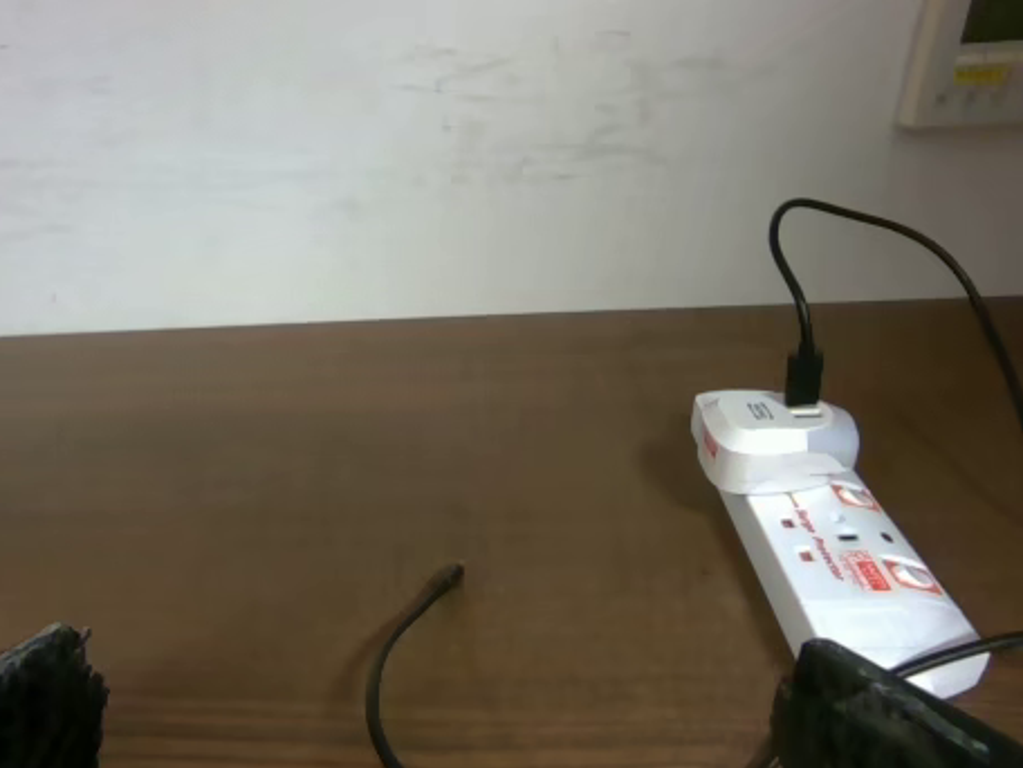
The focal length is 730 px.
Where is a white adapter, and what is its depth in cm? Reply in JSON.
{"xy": [858, 596], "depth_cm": 29.4}
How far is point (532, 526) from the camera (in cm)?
38.3
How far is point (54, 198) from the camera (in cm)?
58.4
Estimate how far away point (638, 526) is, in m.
0.38
